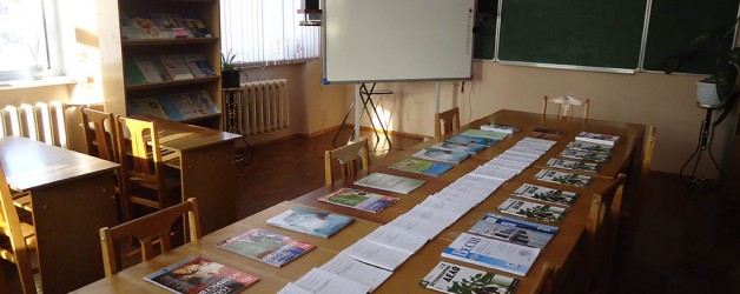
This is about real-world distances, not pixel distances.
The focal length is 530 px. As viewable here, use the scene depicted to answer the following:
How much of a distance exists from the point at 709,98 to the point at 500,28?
2.13m

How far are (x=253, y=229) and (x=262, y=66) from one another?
13.7 feet

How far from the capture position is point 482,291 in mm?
1471

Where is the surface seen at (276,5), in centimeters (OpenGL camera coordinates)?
(-103, 156, -581)

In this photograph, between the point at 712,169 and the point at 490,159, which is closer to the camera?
the point at 490,159

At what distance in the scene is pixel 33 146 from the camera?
124 inches

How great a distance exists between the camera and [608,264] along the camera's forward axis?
234cm

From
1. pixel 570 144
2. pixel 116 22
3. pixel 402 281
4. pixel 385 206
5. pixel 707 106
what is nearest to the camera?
pixel 402 281

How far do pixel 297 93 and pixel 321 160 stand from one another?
130 centimetres

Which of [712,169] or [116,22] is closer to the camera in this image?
[116,22]

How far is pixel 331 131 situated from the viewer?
6.97 m

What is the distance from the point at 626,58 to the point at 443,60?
1765 millimetres

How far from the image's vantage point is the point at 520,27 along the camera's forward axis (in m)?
5.67

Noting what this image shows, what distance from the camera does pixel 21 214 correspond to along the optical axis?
3164 mm

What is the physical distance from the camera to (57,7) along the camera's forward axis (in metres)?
4.18

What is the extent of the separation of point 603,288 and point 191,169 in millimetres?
2321

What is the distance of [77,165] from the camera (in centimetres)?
278

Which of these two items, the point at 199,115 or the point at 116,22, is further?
the point at 199,115

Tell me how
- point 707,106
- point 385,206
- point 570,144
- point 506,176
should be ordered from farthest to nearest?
point 707,106
point 570,144
point 506,176
point 385,206

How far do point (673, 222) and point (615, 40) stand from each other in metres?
2.02

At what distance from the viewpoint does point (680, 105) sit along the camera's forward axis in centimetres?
503

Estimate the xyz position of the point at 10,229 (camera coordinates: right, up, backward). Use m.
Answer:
(-1.69, -0.39, -2.48)

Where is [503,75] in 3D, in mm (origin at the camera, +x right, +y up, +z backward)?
(1494, 796, -5926)
